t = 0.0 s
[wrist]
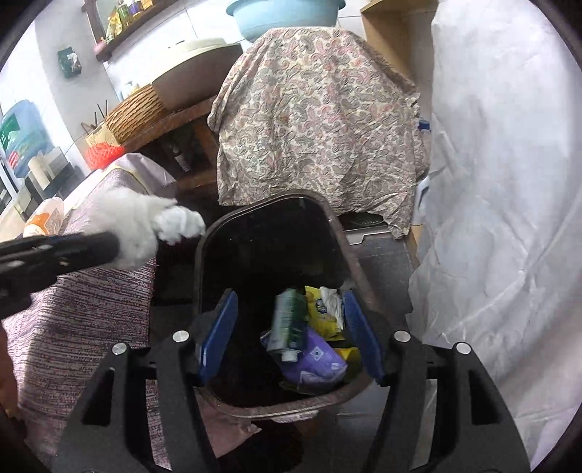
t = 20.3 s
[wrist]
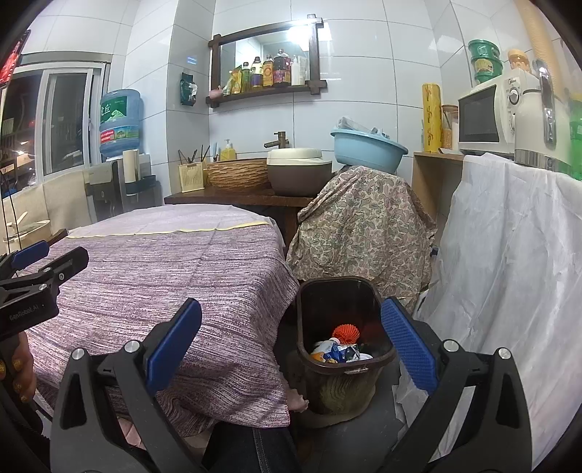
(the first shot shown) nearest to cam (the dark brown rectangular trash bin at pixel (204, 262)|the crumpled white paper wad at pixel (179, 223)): The crumpled white paper wad
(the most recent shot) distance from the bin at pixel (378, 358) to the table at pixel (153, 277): 0.428 metres
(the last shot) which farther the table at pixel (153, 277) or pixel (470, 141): Pixel (470, 141)
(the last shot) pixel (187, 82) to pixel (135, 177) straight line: 0.631 metres
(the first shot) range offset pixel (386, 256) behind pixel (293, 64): 0.382 metres
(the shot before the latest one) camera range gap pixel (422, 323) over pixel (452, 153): 0.156 metres
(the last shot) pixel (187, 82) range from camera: 0.973 metres
